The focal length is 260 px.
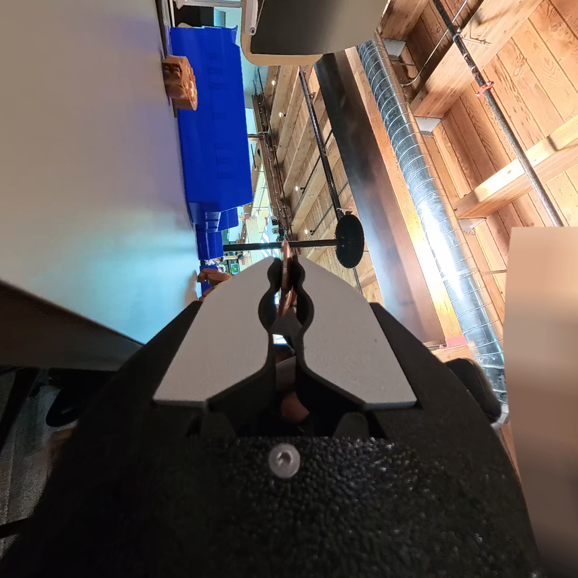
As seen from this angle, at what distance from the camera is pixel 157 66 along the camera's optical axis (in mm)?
192

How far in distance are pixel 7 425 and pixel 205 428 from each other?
49.23 inches

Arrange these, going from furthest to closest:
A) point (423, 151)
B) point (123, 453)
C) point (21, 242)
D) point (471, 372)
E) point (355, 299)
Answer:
point (423, 151) > point (471, 372) > point (355, 299) > point (123, 453) > point (21, 242)

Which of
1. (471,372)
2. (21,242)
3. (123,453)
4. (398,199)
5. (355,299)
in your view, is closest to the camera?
(21,242)

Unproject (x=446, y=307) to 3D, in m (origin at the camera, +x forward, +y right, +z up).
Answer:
(2.385, 1.417, -0.163)

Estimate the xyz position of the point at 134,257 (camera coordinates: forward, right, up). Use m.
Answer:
(0.084, -0.050, 0.010)

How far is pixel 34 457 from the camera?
1029 millimetres

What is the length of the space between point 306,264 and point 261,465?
0.08 m

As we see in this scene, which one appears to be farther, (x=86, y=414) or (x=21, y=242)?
(x=86, y=414)

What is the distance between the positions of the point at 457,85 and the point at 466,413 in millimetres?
3541

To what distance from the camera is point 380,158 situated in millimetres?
2939

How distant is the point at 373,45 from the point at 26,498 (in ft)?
13.31

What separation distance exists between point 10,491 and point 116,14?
1.44 m

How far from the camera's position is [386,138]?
2874 millimetres

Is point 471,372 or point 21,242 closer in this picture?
point 21,242

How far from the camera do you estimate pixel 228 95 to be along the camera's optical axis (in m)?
0.41

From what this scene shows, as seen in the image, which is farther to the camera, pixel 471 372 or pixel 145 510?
pixel 471 372

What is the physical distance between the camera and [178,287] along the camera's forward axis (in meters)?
0.20

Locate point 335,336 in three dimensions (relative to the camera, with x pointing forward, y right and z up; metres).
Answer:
(0.081, 0.014, -0.014)

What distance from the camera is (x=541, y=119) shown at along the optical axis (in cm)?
202.7

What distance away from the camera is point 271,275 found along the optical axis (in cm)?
11.2

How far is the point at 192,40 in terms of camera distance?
39.2cm

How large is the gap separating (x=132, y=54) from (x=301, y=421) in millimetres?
204
